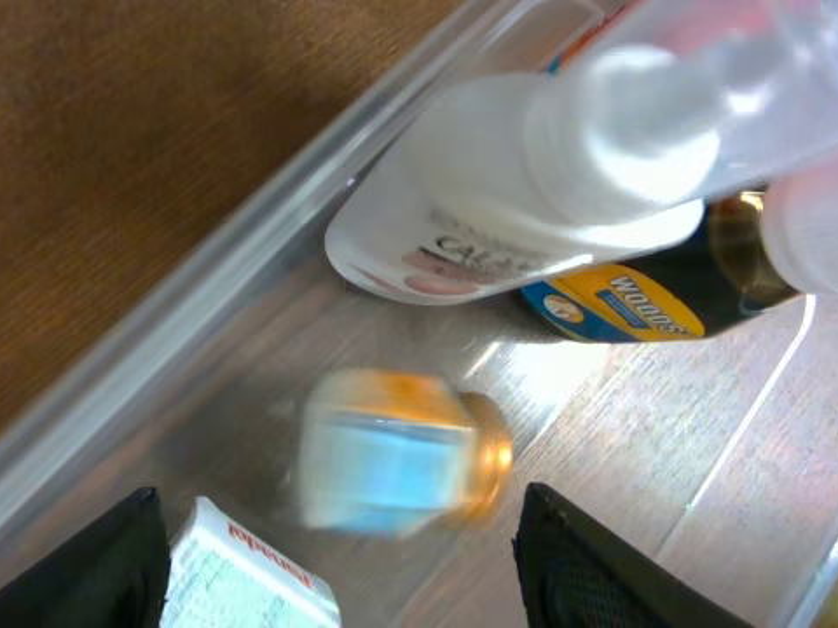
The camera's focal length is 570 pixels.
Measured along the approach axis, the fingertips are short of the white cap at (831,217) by 34 millimetres.
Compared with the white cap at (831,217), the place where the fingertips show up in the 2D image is lower.
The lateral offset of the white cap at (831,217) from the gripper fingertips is 93 millimetres right.
